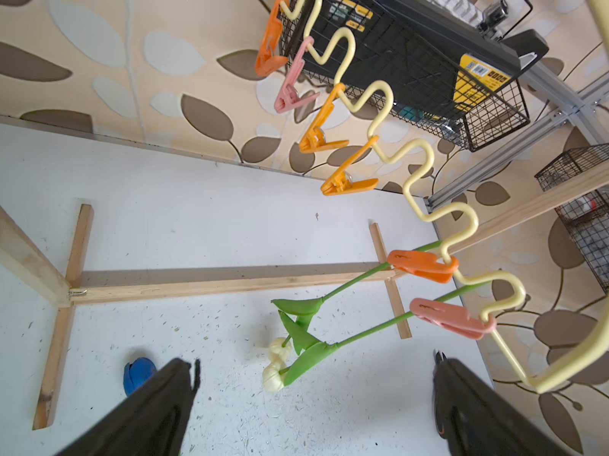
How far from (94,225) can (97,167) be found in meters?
0.107

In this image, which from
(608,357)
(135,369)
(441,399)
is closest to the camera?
(441,399)

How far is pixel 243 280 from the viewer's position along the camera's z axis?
442 mm

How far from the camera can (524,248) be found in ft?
2.180

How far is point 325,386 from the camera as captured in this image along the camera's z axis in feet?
1.517

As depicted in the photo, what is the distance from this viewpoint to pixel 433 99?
12.21 inches

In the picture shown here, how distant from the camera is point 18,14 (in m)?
0.341

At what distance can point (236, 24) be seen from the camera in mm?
372

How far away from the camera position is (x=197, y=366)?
397 mm

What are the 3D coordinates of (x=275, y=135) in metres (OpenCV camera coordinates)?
(-0.062, -0.189, 0.559)

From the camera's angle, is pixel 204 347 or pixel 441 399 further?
pixel 204 347

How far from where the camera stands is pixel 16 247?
0.722ft

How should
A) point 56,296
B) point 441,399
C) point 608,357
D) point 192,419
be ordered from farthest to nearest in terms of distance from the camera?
point 608,357, point 192,419, point 56,296, point 441,399

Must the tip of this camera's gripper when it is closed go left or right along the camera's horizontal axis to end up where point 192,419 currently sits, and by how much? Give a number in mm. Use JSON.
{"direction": "left", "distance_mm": 162}

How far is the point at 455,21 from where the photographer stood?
0.767 feet

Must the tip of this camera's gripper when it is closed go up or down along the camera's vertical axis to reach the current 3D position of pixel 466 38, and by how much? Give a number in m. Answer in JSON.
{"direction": "up", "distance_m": 0.224}

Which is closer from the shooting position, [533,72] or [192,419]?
[192,419]

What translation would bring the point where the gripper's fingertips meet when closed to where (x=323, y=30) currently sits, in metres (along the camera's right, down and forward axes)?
(0.013, -0.218, 0.134)

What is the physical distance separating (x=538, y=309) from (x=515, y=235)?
18.7 centimetres

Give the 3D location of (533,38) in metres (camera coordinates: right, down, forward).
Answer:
(0.291, -0.225, 0.309)

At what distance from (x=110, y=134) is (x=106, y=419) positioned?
0.581m

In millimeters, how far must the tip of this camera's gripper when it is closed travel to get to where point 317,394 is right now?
421

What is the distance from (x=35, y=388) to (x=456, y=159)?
0.941 meters

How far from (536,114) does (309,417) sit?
0.823 meters

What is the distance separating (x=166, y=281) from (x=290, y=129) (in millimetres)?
363

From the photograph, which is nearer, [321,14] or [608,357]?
[321,14]

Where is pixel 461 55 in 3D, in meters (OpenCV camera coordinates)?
(0.162, -0.167, 0.254)
